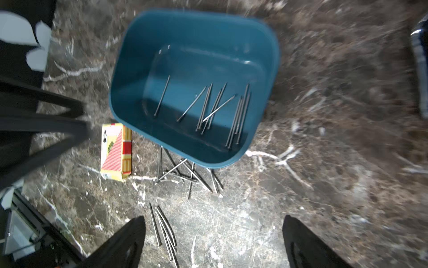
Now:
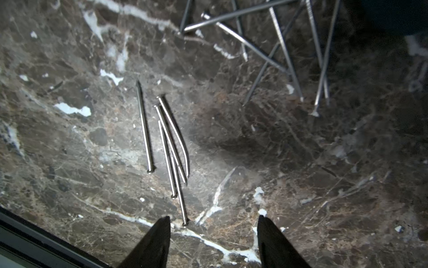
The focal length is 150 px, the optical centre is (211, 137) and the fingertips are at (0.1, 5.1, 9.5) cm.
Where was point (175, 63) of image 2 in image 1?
[160, 191]
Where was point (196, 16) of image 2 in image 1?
[163, 172]
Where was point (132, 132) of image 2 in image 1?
[150, 226]
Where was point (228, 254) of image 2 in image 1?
out of view
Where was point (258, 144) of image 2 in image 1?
[202, 219]
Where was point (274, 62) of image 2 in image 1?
[193, 179]
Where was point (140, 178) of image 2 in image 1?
[156, 251]
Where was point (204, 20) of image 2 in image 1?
[166, 173]
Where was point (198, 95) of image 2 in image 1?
[171, 202]
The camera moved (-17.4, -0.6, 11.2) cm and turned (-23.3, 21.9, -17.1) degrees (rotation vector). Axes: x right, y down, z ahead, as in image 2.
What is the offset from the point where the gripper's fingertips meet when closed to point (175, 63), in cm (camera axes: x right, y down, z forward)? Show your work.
Same point in image 1: (160, 191)
Lens distortion: small
With the camera's turn undone = (160, 191) rotated by (23.3, -21.9, 17.1) degrees = (79, 103)
Shift in x = 79 − 175 = -96 px
Pixels from centre = 79 − 211 = -132 px
Depth = (focal length × move right − pixels from centre × move ahead) / shift = (150 × (-17.4) − (-132) × 11.2) / (-96) = (-2610 − (-1478.4)) / (-96) = -1131.6 / (-96) = 11.8 cm
Right of the camera ≈ -2.9 cm
Down from the camera ≈ -5.4 cm
From the fingertips = (right, down, depth) − fingertips = (-2.9, -5.4, 11.8) − (0.1, 5.1, 9.5) = (-3.0, -10.5, 2.3) cm
If I closed now, would that point be between the fingertips? no
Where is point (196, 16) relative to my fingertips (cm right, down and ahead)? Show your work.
Same point in image 1: (163, 172)
Lens distortion: small
With the camera's turn undone = (163, 172) rotated by (23.3, -21.9, 17.1) degrees = (85, 81)
Shift in x = 85 − 196 = -111 px
Pixels from centre = 85 − 211 = -126 px
Depth = (focal length × move right − pixels from centre × move ahead) / shift = (150 × (-17.4) − (-126) × 11.2) / (-111) = (-2610 − (-1411.2)) / (-111) = -1198.8 / (-111) = 10.8 cm
Right of the camera ≈ -1.1 cm
Down from the camera ≈ -8.1 cm
From the fingertips = (right, down, depth) − fingertips = (-1.1, -8.1, 10.8) − (0.1, 5.1, 9.5) = (-1.2, -13.2, 1.3) cm
If I closed now, would that point be between the fingertips? no
